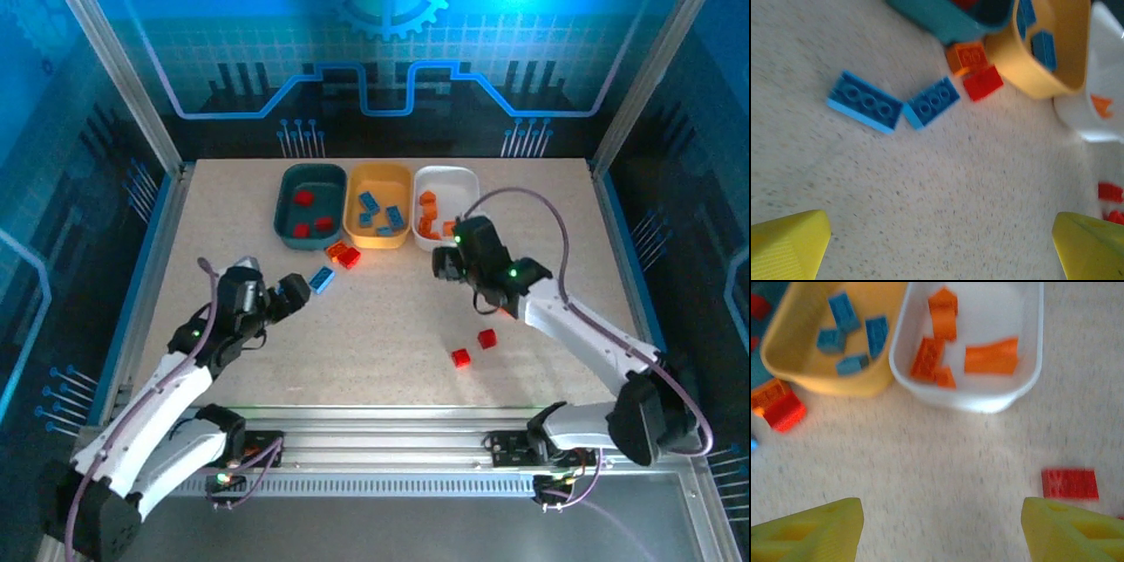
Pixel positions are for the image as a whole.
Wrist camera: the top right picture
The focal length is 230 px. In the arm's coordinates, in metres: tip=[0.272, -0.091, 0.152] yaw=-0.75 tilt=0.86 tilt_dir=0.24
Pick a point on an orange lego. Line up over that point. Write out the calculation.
Orange lego: at (965, 56)
Going straight down, the gripper lands at: (858, 203)
Offset right in the image ~ 0.111 m
Offset up in the image ~ 0.176 m
Image right, in the arm's axes = (cos(yaw), sin(yaw)) = (cos(-0.75), sin(-0.75)) = (0.732, -0.682)
Image up, in the arm's axes = (-sin(yaw), cos(yaw)) = (0.682, 0.732)
Move = offset right * image right + offset up * image up = 0.111 * (0.732, -0.682) + 0.176 * (0.682, 0.732) = (0.201, 0.053) m
Goal = tip + move = (0.272, -0.091) + (0.201, 0.053) = (0.473, -0.038) m
Distance to move = sqrt(0.201**2 + 0.053**2) = 0.208 m
Lined up before moving (within 0.02 m)? 0.208 >= 0.02, so no
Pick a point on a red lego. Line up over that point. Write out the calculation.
Red lego: at (983, 83)
Going straight down, the gripper lands at: (858, 203)
Offset right in the image ~ 0.135 m
Offset up in the image ~ 0.145 m
Image right, in the arm's axes = (cos(yaw), sin(yaw)) = (cos(-0.75), sin(-0.75)) = (0.732, -0.682)
Image up, in the arm's axes = (-sin(yaw), cos(yaw)) = (0.682, 0.732)
Move = offset right * image right + offset up * image up = 0.135 * (0.732, -0.682) + 0.145 * (0.682, 0.732) = (0.198, 0.014) m
Goal = tip + move = (0.272, -0.091) + (0.198, 0.014) = (0.470, -0.077) m
Distance to move = sqrt(0.198**2 + 0.014**2) = 0.198 m
Lined up before moving (within 0.02 m)? 0.198 >= 0.02, so no
